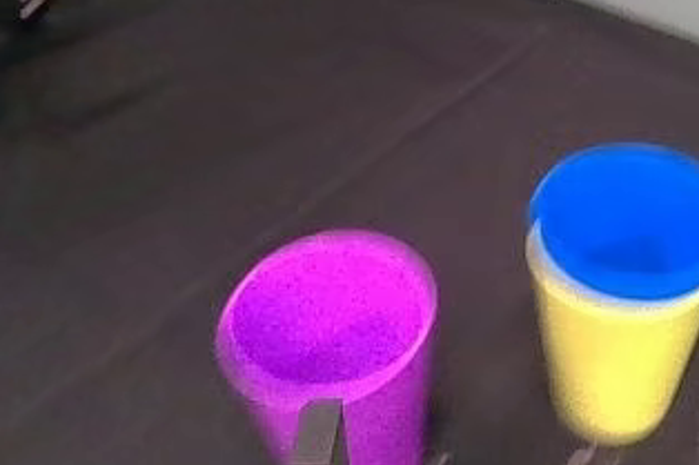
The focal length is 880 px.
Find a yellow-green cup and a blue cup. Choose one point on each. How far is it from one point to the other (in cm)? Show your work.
Yellow-green cup: pixel (619, 359), depth ≈ 28.2 cm
Blue cup: pixel (628, 216), depth ≈ 31.5 cm
Gap in the image plane ≈ 4.4 cm
Depth gap = 31.5 - 28.2 = 3.3 cm
Straight-line distance = sqrt(gap in the image plane^2 + depth gap^2) = sqrt(4.4^2 + 3.3^2) = 5.5 cm
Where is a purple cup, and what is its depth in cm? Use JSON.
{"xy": [332, 343], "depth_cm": 31.3}
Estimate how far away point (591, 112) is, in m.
0.48
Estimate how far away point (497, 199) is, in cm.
42.9
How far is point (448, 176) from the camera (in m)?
0.44
